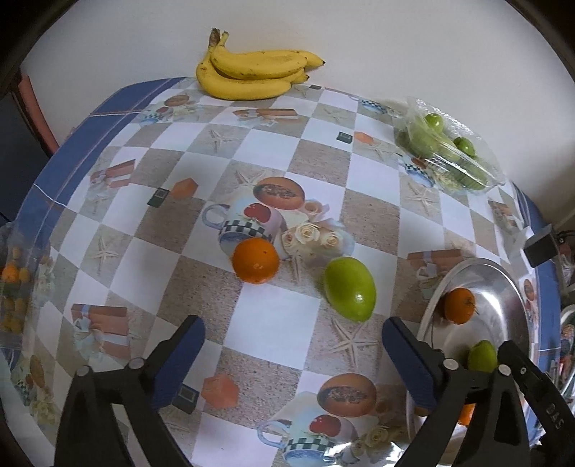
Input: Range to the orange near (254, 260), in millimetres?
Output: Around 162 mm.
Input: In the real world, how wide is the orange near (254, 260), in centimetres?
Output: I'd estimate 3.5 cm.
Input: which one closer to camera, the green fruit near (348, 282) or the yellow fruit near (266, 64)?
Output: Closer: the green fruit
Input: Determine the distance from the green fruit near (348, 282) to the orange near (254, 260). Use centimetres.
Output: approx 7.1 cm
